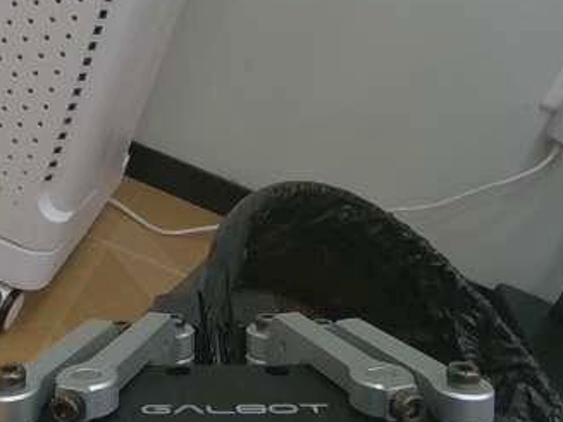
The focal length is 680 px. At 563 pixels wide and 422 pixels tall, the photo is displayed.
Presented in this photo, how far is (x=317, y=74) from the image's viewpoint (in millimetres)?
1005

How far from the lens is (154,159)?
3.457ft

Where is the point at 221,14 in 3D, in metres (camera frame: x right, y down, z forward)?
(-0.088, -0.287, 0.974)

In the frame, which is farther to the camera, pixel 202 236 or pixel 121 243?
pixel 202 236

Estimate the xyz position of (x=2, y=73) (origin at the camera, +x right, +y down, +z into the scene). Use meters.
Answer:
(-0.227, -0.112, 0.522)

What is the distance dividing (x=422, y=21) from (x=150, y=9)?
1.737 feet

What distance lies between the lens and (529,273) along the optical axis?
1112 mm

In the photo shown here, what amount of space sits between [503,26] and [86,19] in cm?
66.4

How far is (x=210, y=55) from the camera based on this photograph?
99.7cm

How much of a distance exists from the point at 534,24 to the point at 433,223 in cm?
31.9

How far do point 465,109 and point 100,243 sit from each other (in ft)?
1.82

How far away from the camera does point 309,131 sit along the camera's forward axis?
1.04 metres

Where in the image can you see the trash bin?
(367,264)

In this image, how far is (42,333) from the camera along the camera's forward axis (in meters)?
0.65

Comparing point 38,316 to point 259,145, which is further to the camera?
point 259,145

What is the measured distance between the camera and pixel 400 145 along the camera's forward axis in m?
1.04

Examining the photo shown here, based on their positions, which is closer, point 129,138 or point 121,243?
point 129,138

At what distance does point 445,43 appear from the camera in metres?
0.99
